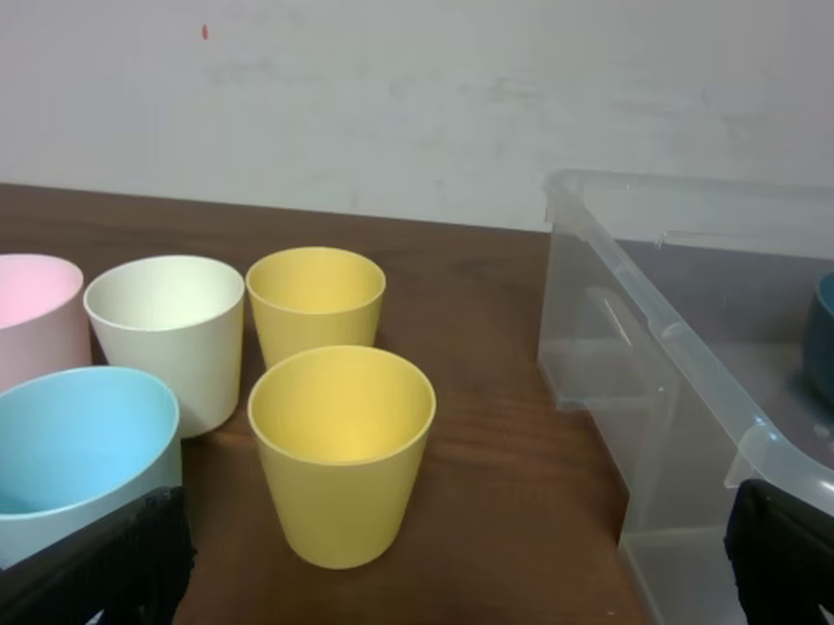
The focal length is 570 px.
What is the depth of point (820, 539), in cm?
7.2
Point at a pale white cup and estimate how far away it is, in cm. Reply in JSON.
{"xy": [164, 301], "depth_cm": 32.5}
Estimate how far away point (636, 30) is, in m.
0.511
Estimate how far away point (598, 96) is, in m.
0.540
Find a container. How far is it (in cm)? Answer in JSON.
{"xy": [690, 259], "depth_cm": 40.8}
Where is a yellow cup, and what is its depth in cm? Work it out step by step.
Location: (343, 401)
Opposite edges: (324, 348), (383, 551)
Span in pixels = sqrt((383 - 324)**2 + (551 - 348)**2) = 211 px
Physical span ~ 9.9 cm
Depth = focal length * physical span / span in pixels = 570 * 9.9 / 211 = 26.7 cm
